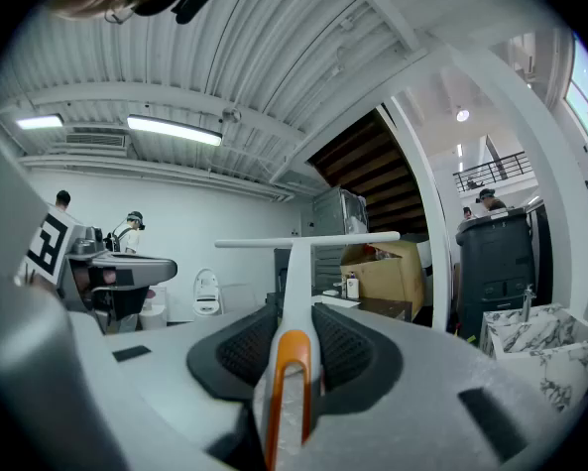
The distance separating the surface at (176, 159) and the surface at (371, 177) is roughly 11 feet.
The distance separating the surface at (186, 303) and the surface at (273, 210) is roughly 8 feet.
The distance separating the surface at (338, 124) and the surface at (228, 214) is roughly 8 feet.
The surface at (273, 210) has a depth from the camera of 11 feet.
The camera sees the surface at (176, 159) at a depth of 7 feet.
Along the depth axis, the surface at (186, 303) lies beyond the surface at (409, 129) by 4 feet.
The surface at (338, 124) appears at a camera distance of 5 feet.
